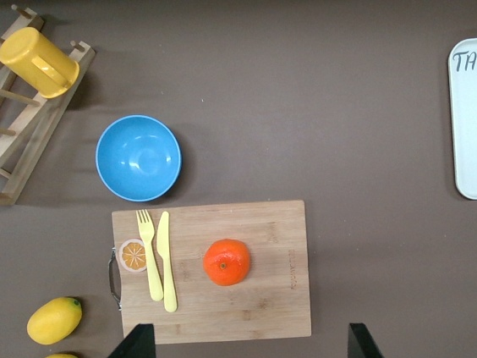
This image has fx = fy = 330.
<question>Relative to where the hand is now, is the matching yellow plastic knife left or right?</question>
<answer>left</answer>
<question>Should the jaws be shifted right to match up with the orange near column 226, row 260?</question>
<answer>no</answer>
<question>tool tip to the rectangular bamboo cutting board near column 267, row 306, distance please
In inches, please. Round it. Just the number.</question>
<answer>16</answer>
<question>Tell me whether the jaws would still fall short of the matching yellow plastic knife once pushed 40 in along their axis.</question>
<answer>no</answer>
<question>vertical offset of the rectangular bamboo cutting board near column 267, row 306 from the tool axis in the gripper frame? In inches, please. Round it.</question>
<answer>6 down</answer>
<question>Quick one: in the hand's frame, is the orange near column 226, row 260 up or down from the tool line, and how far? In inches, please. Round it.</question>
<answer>2 down</answer>
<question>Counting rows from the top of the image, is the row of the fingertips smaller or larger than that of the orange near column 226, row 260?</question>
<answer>larger</answer>
